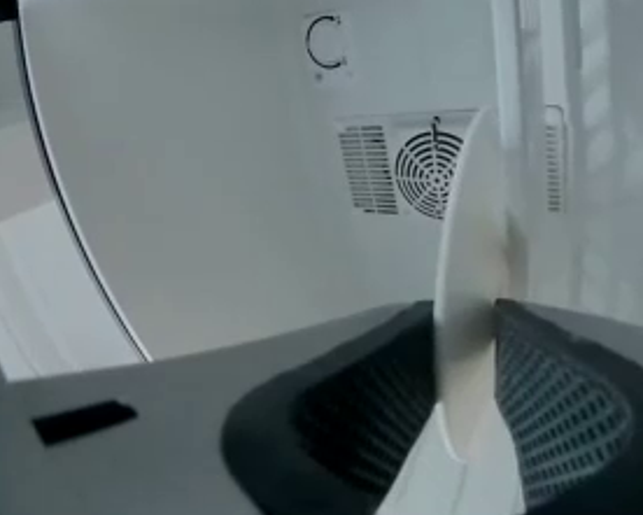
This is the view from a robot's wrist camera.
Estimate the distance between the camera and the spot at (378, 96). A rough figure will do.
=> 27 cm.
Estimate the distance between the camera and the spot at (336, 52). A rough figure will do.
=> 26 cm.
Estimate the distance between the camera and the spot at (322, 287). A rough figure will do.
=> 38 cm.
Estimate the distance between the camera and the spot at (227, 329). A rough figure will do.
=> 30 cm.
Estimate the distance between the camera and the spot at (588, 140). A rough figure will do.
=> 19 cm.
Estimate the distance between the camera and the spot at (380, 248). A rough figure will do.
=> 36 cm.
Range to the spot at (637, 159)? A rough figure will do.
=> 17 cm.
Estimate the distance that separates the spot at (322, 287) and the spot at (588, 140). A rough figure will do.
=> 28 cm.
